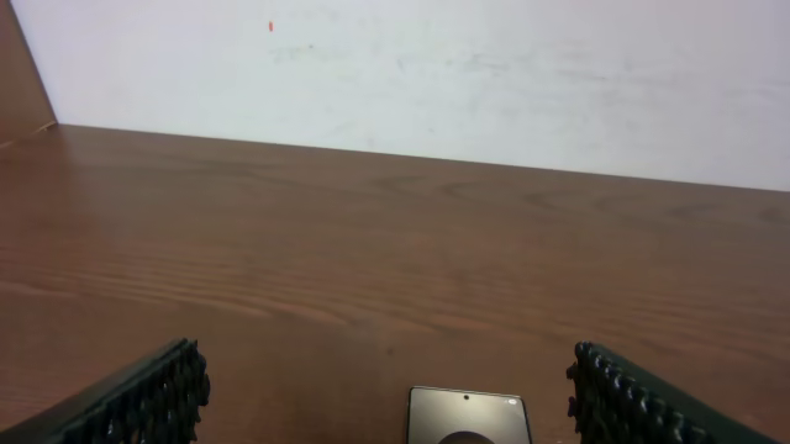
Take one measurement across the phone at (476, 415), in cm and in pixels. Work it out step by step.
Real span ≈ 7.6 cm
Endpoints: (407, 415), (526, 415)
Apparent span = 526 − 407 = 119 px
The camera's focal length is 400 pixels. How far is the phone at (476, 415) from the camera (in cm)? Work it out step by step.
Depth = focal length × real span ÷ apparent span = 400 × 7.6 ÷ 119 = 25.5 cm
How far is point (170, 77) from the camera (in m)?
0.568
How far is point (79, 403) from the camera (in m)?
0.065
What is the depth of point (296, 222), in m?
0.439
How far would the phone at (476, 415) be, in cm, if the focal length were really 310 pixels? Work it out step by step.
Depth = focal length × real span ÷ apparent span = 310 × 7.6 ÷ 119 = 19.8 cm
